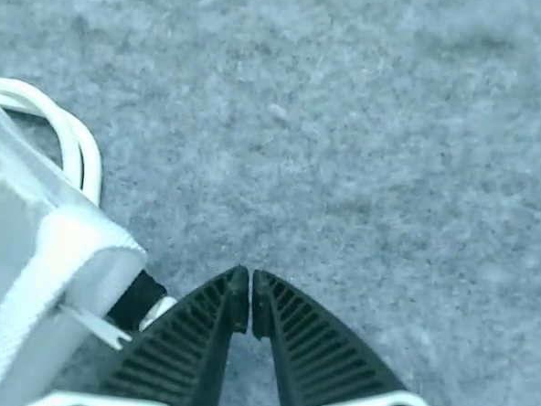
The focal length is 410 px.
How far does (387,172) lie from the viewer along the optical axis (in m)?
0.139

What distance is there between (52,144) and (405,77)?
0.129 meters

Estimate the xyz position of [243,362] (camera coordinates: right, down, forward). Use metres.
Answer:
(-0.009, 0.052, 0.134)

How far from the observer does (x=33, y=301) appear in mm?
91

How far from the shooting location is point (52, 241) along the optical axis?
94mm

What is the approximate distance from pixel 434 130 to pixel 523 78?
3.6 centimetres

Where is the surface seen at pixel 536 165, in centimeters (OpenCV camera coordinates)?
(8.9, -1.2, 13.6)

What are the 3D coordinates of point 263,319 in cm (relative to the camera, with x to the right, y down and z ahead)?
(-0.2, 3.3, 11.6)

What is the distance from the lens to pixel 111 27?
0.157 meters

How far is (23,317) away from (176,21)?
114 millimetres

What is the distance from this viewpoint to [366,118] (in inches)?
5.63

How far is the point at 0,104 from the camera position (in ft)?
0.497

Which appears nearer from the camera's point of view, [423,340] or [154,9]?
[423,340]

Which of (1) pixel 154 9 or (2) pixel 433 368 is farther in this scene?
(1) pixel 154 9

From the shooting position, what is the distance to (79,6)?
15.9 centimetres

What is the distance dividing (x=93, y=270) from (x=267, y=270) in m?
0.057

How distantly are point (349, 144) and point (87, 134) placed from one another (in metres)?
0.093

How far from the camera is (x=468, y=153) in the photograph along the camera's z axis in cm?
13.8

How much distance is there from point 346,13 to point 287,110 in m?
0.042

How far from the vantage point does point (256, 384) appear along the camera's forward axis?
133 mm
